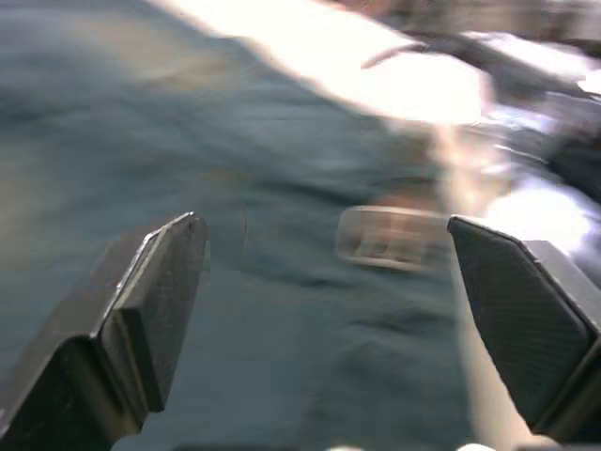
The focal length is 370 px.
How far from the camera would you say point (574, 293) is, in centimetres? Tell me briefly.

The depth of point (574, 293) is 6.4 centimeters.

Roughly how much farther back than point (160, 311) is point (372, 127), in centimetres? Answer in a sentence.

In this image, point (372, 127) is behind point (160, 311) by roughly 32.6 centimeters.

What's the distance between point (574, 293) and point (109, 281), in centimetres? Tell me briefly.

The distance separating point (574, 293) and point (109, 281) is roughly 8.2 centimeters.

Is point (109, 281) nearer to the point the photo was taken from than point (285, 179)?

yes

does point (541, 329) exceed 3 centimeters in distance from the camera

yes

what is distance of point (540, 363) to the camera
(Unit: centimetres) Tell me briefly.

The image puts point (540, 363) at a depth of 6.8 centimeters.

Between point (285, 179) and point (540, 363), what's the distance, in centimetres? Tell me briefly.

The estimated distance from point (540, 363) to point (285, 179) is 23.2 centimeters.

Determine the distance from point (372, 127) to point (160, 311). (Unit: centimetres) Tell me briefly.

From point (372, 127) to point (160, 311) it is 36.3 centimeters.

